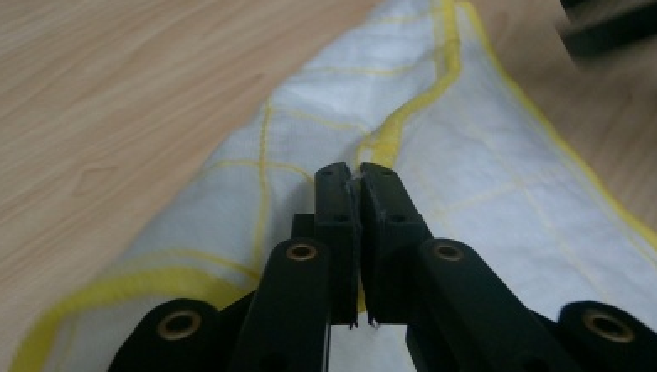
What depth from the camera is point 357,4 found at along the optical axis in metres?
0.24

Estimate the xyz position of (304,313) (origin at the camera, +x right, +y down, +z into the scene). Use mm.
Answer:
(-4, 20, 57)

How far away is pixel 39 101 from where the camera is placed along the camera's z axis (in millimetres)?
185

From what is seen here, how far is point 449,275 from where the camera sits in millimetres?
66

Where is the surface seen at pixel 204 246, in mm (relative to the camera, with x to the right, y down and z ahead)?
(-52, 25, 151)

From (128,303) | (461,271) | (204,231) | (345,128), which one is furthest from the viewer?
(345,128)

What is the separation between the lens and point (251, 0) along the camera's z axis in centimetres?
23.5

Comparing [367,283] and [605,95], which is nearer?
[367,283]

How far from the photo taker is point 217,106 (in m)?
0.19

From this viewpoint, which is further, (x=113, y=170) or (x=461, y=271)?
(x=113, y=170)

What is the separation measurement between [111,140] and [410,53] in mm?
174

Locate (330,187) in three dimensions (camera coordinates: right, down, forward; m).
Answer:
(0.000, 0.000, 0.097)

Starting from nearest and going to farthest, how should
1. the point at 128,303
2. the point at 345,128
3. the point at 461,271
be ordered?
the point at 461,271, the point at 128,303, the point at 345,128

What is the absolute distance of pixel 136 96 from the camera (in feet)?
0.63

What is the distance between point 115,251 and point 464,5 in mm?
259

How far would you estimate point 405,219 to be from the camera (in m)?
0.08

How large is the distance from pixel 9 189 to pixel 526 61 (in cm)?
29.2

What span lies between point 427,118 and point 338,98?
5.0cm

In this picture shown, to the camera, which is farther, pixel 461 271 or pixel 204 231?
pixel 204 231

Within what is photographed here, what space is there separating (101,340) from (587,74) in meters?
0.29

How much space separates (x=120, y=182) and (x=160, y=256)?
0.05 metres

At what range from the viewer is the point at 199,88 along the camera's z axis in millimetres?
198

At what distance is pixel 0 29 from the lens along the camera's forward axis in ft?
0.68
